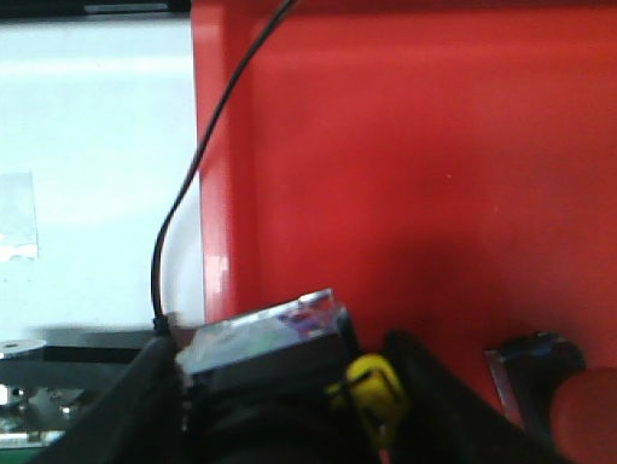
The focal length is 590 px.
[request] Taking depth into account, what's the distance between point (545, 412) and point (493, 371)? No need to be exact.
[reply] 54 mm.
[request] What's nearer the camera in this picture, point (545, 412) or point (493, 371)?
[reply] Point (545, 412).
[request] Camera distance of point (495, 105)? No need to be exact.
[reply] 285 mm.
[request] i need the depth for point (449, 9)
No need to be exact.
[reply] 282 mm.
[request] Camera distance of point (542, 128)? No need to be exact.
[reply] 287 mm.
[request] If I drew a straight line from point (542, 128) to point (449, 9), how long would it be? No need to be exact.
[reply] 71 mm.
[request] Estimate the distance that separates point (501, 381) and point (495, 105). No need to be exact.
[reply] 125 mm.
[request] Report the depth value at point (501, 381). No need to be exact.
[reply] 268 mm.
